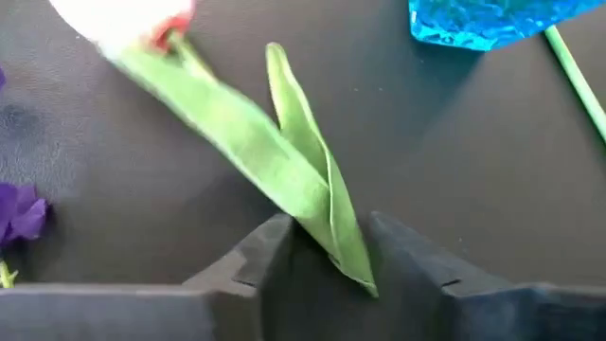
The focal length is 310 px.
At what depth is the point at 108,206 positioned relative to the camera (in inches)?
3.63

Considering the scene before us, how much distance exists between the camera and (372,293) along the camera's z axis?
100mm

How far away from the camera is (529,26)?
0.354 feet

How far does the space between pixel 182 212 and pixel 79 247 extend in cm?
3.0

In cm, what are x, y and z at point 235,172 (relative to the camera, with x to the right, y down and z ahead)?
(-2.2, 0.0, 9.9)

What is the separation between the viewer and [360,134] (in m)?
0.11

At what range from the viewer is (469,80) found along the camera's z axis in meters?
0.12

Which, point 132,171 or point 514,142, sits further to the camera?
point 514,142

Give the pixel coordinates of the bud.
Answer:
(124, 23)

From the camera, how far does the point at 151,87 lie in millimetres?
95

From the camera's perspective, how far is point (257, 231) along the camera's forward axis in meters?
0.08

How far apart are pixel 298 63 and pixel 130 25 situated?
56 mm

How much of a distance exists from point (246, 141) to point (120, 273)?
0.176ft

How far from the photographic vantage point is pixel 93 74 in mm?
100

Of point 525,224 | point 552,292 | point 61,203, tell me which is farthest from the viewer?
point 525,224

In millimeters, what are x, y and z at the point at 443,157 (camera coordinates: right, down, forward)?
(51, -6, 113)

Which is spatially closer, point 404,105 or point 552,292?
point 552,292

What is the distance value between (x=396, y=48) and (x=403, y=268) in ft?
0.29
